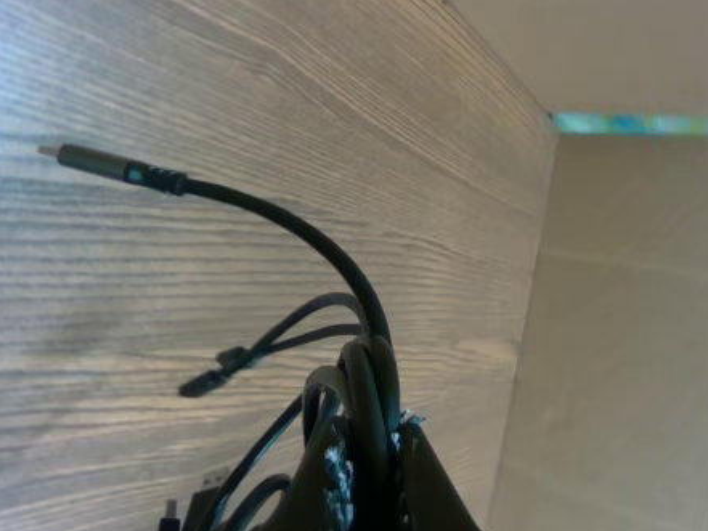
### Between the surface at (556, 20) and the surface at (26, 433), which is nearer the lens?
the surface at (26, 433)

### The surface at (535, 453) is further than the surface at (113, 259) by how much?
approx. 551mm

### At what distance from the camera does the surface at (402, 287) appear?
approx. 567mm

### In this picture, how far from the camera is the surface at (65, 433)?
approx. 310mm

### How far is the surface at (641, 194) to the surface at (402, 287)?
approx. 490mm

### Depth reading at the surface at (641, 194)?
approx. 804mm

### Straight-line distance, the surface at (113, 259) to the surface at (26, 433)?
approx. 105mm

